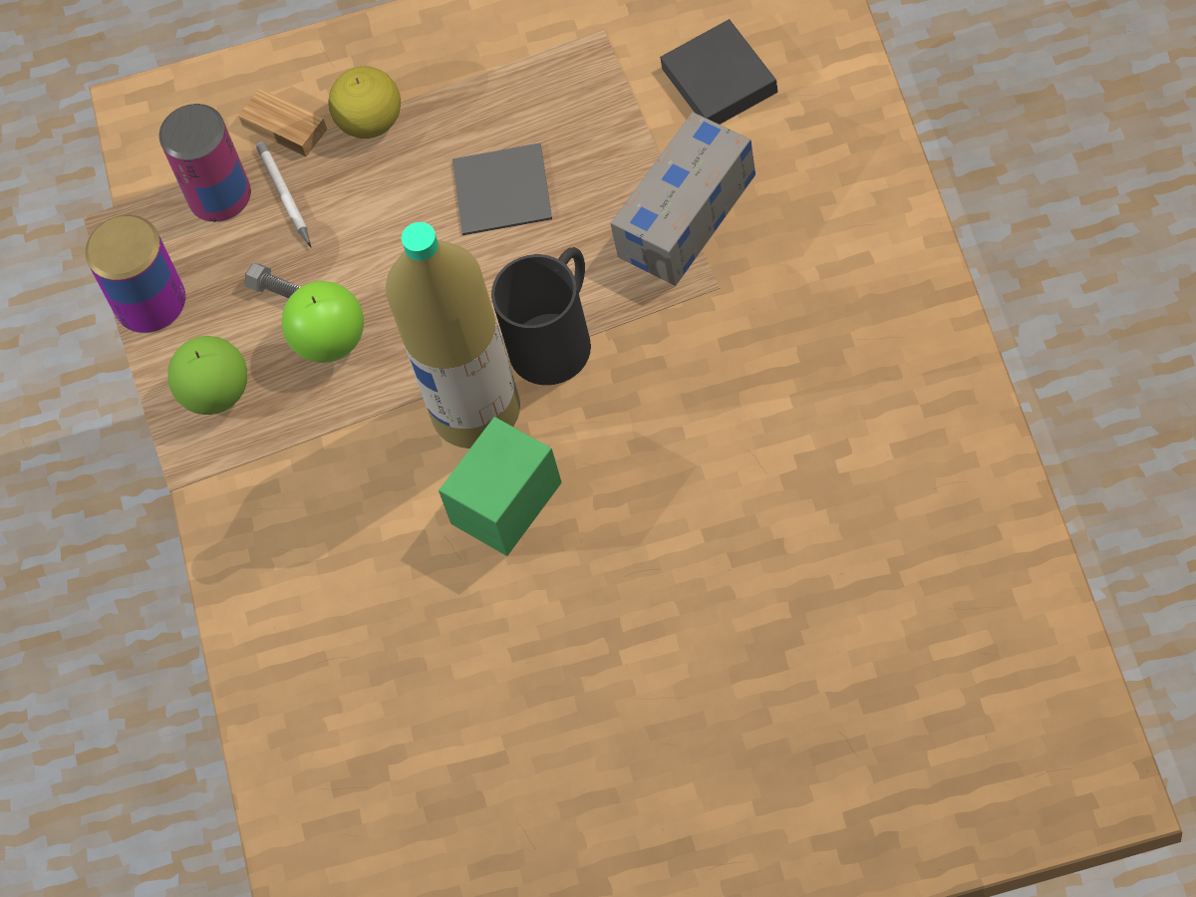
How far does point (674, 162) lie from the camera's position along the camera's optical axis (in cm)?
277.6

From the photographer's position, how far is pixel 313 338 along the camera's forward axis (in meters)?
2.736

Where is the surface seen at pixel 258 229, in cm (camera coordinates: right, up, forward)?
(-34.3, 22.1, 287.7)

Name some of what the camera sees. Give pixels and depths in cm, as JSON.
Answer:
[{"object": "mug", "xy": [543, 316], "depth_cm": 278.2}, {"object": "can", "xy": [205, 162], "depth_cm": 279.3}]

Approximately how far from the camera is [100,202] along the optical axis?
3.934 meters

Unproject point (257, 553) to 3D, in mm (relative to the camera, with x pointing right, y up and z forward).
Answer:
(-324, -100, 2703)

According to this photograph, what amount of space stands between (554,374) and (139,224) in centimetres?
43.1

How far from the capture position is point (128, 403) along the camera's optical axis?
3.775 m

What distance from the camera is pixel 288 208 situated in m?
2.873

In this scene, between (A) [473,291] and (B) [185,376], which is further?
(B) [185,376]

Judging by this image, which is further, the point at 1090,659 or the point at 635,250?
the point at 635,250

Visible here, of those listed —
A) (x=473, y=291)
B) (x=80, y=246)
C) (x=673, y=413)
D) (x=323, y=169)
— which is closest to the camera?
(x=473, y=291)

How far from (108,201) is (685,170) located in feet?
4.568

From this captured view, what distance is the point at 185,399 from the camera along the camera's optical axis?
2.736 metres

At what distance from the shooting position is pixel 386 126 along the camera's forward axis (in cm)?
288.1

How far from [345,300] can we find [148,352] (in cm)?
22.2

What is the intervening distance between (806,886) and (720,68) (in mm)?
863

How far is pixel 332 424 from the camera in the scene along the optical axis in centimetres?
275.9
